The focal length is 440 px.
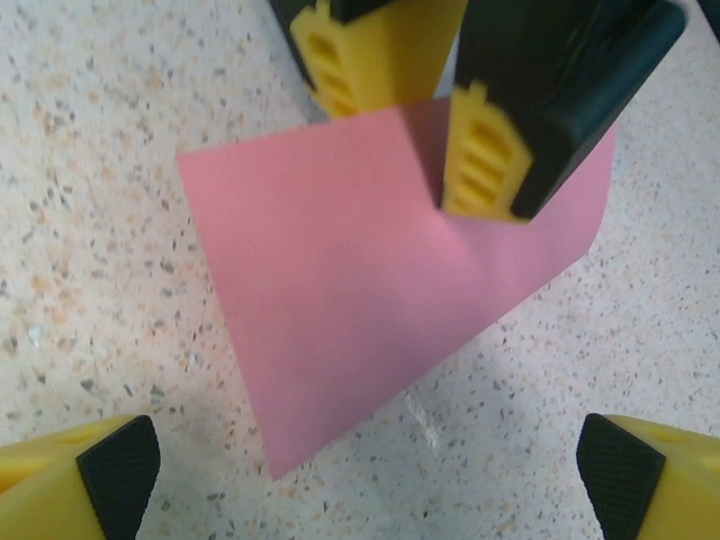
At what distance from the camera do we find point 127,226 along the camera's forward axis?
13.4 cm

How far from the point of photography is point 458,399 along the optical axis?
0.589 feet

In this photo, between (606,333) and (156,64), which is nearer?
(156,64)

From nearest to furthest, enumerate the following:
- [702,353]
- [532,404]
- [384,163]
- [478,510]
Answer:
[384,163] → [478,510] → [532,404] → [702,353]

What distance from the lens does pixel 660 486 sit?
0.07 metres

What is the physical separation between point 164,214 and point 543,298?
17.6cm

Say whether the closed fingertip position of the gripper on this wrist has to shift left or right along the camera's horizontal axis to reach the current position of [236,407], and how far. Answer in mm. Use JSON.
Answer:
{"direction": "left", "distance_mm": 40}

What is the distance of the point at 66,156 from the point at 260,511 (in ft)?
0.40

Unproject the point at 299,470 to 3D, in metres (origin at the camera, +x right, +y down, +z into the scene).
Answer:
(-0.020, 0.064, 0.143)

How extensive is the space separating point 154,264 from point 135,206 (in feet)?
0.06

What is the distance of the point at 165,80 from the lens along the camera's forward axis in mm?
151

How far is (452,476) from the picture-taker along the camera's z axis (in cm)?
17.0

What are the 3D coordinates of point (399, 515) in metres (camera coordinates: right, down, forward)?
(0.014, 0.086, 0.155)

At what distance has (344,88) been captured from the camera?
116mm

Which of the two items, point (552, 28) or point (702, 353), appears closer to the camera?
point (552, 28)

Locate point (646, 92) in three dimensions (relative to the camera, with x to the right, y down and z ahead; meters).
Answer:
(0.217, -0.138, 0.332)

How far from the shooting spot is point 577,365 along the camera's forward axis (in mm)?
220

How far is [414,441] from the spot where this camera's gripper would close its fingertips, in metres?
0.08

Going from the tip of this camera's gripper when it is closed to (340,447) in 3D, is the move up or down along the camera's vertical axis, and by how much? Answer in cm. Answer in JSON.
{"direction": "down", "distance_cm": 2.5}

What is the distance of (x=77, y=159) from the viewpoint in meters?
0.13

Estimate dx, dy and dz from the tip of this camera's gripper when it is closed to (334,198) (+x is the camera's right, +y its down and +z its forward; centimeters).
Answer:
(-0.9, -5.5, 2.6)

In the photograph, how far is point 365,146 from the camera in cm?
12.0

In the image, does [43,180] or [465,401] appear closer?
[43,180]

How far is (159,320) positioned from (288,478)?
0.06 m

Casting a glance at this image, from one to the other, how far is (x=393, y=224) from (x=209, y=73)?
0.09 metres

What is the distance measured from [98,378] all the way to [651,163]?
35.3 cm

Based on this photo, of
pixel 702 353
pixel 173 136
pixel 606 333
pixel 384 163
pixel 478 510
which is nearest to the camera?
pixel 384 163
